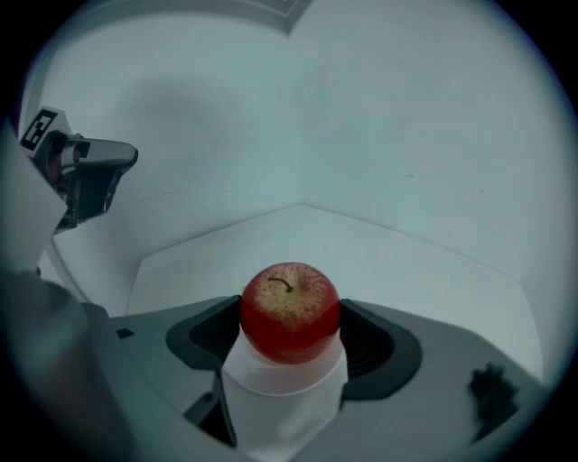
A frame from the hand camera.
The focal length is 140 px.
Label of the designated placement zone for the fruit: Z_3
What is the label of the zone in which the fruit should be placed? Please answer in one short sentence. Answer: The fruit should be placed in zone Z_3.
Please tell me the depth of the apple at (x=289, y=312) as seen from the camera. No need to be exact. Don't use digits. Answer: Six centimetres.
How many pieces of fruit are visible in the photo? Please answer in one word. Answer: One
How far into the scene is the surface at (x=183, y=209), counting from the camera? No need to be exact. Don't use digits. Answer: Thirty-five centimetres.
I want the depth gap: how far behind the surface at (x=291, y=299) is the surface at (x=222, y=236)? No need to be exact. Don't use digits. Answer: Twenty-nine centimetres.
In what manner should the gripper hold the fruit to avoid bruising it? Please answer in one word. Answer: Gently
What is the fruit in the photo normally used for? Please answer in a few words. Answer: Eating as food
